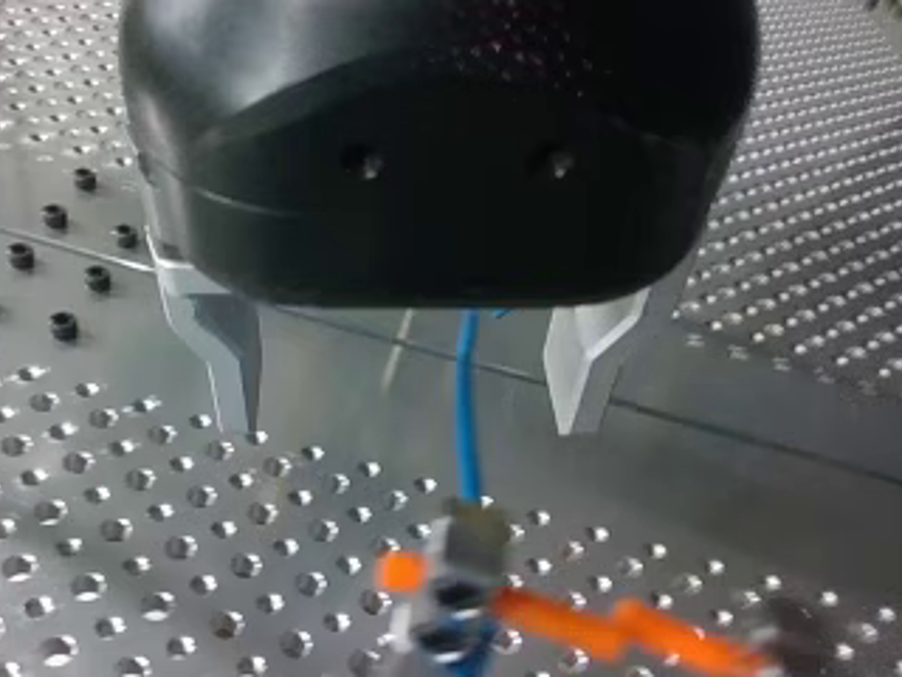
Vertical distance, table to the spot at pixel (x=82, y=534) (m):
0.00
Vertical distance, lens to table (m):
0.22
